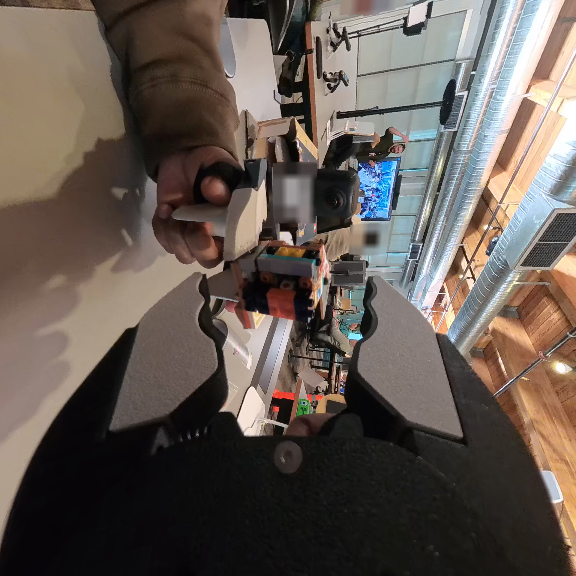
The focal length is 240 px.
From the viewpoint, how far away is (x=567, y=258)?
2.682 metres

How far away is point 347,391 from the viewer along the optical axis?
78 millimetres

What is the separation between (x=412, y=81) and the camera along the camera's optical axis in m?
4.947

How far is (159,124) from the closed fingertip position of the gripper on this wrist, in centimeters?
18.1

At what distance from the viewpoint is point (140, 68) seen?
195mm

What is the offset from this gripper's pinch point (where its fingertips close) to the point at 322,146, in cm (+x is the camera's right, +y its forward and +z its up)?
(25.9, 165.9, 104.9)

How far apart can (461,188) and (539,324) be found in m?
2.576

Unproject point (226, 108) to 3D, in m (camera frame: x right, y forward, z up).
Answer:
(-0.057, 0.225, 0.168)

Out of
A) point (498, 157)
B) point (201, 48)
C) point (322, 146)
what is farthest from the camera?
point (498, 157)

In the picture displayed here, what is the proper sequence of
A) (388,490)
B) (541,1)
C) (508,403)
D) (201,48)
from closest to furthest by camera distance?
1. (388,490)
2. (201,48)
3. (541,1)
4. (508,403)

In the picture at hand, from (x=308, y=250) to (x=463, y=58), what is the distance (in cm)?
665.6

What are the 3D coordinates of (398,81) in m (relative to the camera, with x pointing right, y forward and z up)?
(2.275, 4.988, 4.269)

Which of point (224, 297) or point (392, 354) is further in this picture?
point (224, 297)

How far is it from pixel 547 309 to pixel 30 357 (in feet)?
14.771

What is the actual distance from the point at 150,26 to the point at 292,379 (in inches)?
187.53

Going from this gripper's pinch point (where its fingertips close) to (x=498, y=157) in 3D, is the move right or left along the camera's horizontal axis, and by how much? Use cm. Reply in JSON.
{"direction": "right", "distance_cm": 361.6}

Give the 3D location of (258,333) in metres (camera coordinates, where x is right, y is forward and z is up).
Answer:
(-0.069, 0.568, -0.106)

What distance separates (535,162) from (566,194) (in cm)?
197.1

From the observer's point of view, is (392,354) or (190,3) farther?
(190,3)

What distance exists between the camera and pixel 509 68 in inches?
124.24

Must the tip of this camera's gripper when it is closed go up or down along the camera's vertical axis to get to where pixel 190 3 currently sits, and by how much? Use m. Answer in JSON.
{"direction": "up", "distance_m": 0.217}

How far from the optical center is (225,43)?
0.350 metres

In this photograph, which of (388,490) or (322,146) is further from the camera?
(322,146)

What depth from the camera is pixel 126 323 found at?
23.6cm

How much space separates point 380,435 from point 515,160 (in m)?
5.381

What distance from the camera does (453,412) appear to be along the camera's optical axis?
0.063 meters

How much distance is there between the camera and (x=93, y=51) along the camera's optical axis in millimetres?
193
